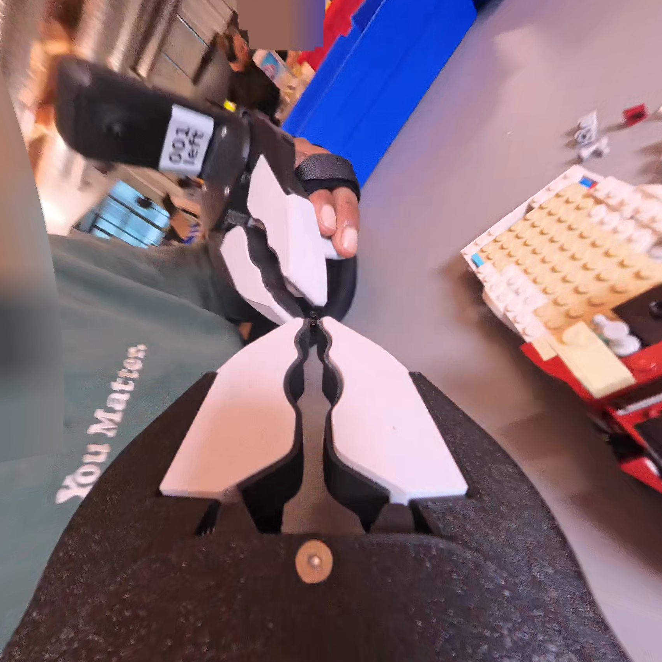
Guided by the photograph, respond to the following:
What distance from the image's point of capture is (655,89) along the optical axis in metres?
0.181

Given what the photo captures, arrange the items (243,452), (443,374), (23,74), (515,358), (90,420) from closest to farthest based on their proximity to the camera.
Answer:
(243,452) → (515,358) → (443,374) → (90,420) → (23,74)

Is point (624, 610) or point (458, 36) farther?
point (458, 36)

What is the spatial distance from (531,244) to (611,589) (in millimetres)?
138

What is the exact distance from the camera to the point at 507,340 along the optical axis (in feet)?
0.549

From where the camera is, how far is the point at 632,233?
13.3 centimetres

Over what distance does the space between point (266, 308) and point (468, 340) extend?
115 millimetres

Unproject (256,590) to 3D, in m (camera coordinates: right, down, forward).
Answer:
(-0.011, 0.038, 0.044)

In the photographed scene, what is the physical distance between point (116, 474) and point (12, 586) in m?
0.172

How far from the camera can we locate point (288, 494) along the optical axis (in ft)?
0.239

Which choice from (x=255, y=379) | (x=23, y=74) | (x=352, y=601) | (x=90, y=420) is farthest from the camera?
(x=23, y=74)

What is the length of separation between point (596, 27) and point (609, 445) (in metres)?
0.295

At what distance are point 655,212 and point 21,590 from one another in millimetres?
330

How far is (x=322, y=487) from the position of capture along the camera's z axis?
0.207 meters

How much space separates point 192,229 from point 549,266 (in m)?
4.630

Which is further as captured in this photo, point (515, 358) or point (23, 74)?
point (23, 74)

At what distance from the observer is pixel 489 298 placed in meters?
0.159

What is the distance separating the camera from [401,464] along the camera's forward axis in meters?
0.069

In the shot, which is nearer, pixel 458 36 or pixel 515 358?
pixel 515 358

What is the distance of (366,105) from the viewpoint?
381mm

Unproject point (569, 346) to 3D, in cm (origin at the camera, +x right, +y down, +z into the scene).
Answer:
(6.7, 0.5, 9.3)

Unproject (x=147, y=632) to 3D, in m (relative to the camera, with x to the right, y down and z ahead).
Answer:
(-0.025, 0.041, 0.039)

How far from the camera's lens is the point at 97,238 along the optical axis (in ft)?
1.115
